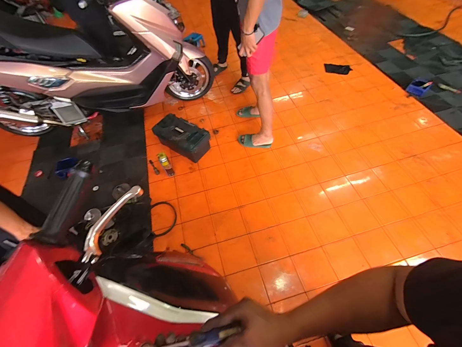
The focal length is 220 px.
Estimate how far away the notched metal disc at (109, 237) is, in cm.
146.1
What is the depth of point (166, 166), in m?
1.595
